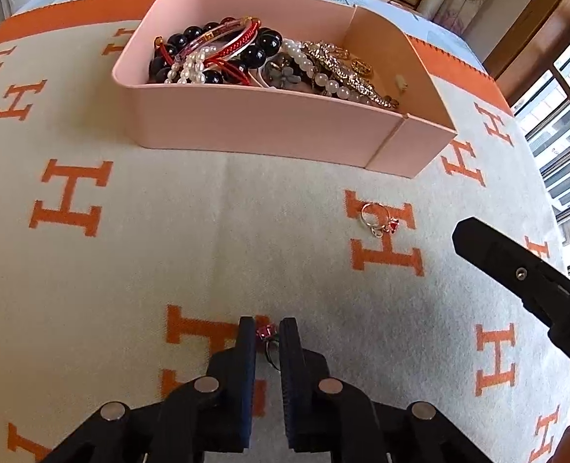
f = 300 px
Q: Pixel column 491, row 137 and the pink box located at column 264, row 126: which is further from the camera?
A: Pixel column 491, row 137.
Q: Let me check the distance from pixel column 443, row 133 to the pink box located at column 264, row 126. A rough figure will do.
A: 95 millimeters.
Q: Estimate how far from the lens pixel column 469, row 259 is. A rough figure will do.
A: 116 millimeters.
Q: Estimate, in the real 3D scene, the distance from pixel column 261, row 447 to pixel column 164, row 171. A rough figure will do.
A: 143 millimeters.
